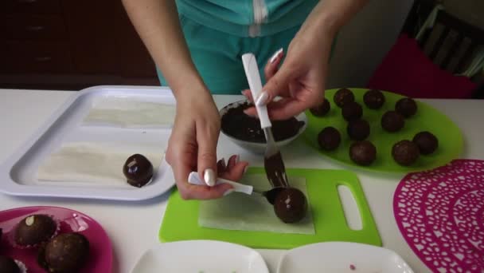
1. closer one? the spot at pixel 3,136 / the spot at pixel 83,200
The spot at pixel 83,200.
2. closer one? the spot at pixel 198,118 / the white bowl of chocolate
The spot at pixel 198,118.
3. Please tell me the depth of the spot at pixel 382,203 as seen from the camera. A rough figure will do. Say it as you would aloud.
Seventy-one centimetres.
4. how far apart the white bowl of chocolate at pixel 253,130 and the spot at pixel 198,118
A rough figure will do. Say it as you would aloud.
Fifteen centimetres.
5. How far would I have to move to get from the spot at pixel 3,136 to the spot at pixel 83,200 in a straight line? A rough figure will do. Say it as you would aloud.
Twenty-three centimetres.
